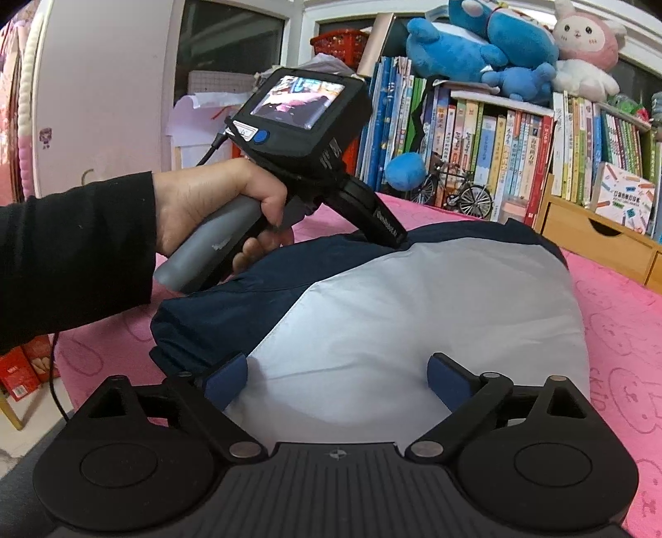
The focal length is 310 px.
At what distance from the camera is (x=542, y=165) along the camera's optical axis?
0.40 meters

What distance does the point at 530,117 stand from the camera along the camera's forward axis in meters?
0.40

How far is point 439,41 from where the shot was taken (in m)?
0.40

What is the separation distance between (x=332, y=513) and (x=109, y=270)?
0.572ft

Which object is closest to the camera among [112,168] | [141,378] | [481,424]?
[481,424]

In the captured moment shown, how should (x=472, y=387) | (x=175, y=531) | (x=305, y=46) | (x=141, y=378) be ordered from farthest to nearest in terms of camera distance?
1. (x=305, y=46)
2. (x=141, y=378)
3. (x=472, y=387)
4. (x=175, y=531)

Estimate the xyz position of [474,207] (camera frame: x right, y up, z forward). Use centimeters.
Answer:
(25.0, 14.6, 51.2)

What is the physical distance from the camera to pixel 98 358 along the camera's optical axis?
0.492 ft

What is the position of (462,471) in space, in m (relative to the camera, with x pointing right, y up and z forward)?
(0.024, -0.035, 0.048)

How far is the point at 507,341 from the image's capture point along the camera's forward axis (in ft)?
0.51

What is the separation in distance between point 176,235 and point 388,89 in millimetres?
499

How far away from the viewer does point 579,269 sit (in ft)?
1.16

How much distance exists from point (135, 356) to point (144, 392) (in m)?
0.11

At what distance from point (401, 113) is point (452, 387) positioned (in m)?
0.54

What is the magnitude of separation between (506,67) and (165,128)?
700mm

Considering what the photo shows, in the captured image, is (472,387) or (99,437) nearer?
(99,437)

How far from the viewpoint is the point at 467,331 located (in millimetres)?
162

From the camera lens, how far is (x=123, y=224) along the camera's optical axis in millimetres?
142

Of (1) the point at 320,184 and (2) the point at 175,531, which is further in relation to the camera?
(1) the point at 320,184

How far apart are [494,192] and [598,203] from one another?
0.655 feet

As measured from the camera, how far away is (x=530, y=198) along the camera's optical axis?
438 mm

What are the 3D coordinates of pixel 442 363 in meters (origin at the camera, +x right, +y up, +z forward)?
(0.042, -0.030, 0.117)
